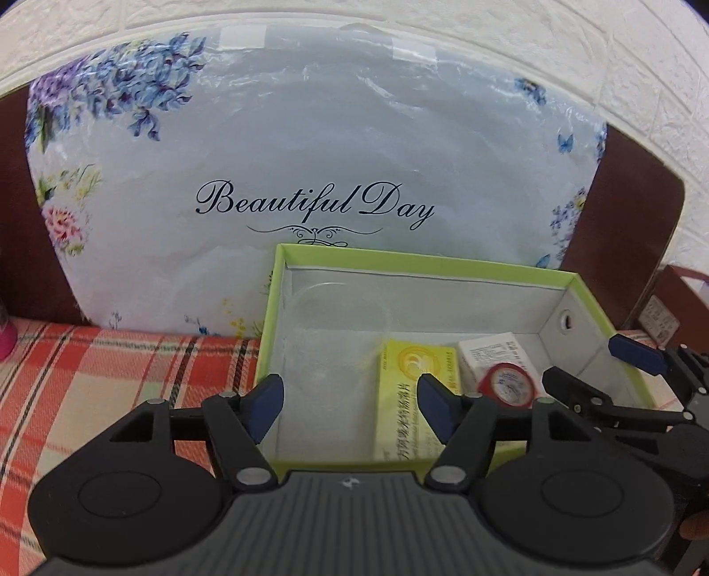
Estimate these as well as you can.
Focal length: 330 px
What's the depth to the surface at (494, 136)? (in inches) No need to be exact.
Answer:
8 inches
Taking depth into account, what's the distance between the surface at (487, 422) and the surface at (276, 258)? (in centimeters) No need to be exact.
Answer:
18 centimeters
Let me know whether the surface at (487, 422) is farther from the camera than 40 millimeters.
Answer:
yes
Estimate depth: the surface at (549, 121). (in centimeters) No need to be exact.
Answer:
19 centimeters
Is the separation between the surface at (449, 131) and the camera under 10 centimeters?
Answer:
no
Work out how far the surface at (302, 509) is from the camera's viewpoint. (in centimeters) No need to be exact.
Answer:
5 centimeters
